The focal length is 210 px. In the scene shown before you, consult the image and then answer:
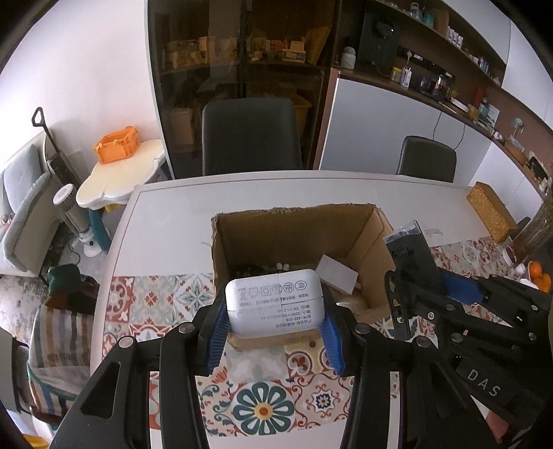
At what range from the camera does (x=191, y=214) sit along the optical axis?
461 millimetres

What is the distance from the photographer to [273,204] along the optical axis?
0.493 meters

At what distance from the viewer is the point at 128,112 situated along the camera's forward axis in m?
0.992

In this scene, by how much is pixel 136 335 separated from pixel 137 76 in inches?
55.80

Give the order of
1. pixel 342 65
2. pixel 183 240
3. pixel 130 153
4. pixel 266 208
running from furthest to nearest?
1. pixel 130 153
2. pixel 342 65
3. pixel 266 208
4. pixel 183 240

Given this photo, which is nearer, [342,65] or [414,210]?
[414,210]

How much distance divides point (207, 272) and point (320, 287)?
321 mm

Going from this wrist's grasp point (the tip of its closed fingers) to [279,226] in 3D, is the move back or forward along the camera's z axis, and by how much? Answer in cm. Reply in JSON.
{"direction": "forward", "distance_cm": 15.8}

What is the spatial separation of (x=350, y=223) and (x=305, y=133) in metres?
1.000

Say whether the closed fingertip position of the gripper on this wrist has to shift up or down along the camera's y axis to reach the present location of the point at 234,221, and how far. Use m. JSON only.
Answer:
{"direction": "up", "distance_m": 0.052}

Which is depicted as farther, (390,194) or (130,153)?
(130,153)

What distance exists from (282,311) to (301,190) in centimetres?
47.5

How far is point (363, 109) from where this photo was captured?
2.736 feet

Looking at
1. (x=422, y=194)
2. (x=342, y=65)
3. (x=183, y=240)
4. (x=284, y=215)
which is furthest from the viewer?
(x=342, y=65)

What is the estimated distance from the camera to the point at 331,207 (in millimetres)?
277

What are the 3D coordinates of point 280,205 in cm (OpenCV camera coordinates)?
(1.4, -6.8, 49.3)

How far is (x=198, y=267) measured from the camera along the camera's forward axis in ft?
1.248

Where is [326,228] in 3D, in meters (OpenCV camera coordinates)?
(0.078, -0.010, 0.310)

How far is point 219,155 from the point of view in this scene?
77.1 cm

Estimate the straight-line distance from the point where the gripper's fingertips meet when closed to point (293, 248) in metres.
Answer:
0.210

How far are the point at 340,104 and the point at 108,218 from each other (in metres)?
1.603

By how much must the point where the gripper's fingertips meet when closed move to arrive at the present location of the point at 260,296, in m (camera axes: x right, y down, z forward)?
(-0.006, -0.008, -0.043)

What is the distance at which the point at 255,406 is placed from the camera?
0.778 ft

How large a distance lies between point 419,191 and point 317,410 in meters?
0.688

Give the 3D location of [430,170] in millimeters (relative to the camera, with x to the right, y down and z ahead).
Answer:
(612, -254, 640)

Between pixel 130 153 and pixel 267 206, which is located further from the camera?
pixel 130 153

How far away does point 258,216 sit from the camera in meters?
0.265
